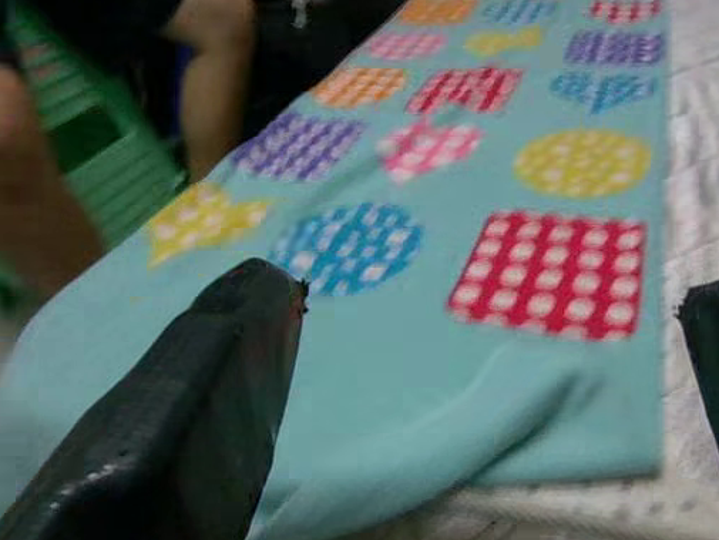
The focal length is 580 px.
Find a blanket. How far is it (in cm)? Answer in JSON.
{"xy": [463, 361], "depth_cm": 37.1}
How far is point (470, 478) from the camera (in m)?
0.300
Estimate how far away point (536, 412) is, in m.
0.325
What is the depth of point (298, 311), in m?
0.100
